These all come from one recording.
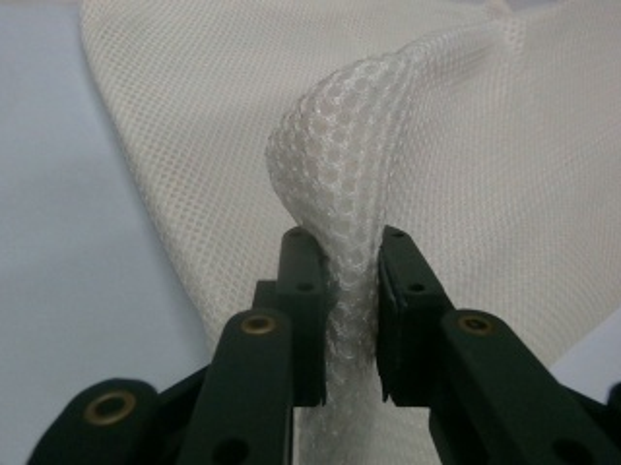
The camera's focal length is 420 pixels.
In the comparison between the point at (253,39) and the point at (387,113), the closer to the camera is the point at (387,113).
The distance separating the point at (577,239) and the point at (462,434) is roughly 8.1 in.
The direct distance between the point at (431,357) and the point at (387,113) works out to 2.3 in.
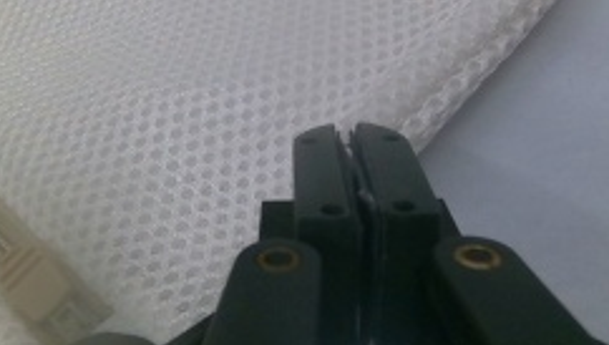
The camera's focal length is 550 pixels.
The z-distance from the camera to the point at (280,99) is 4.7 in.
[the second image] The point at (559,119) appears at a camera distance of 4.6 in.
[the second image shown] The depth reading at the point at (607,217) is 4.2 in.
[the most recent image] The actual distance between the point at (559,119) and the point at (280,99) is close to 2.4 in.
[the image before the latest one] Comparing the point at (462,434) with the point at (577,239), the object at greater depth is the point at (577,239).
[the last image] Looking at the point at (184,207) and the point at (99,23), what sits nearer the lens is the point at (184,207).
